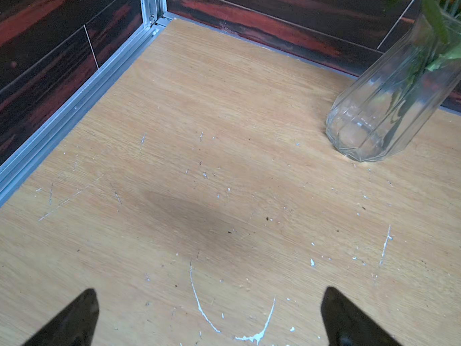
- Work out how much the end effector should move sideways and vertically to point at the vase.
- Roughly 21.9 cm right and 6.2 cm up.
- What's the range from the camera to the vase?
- Approximately 23.7 cm.
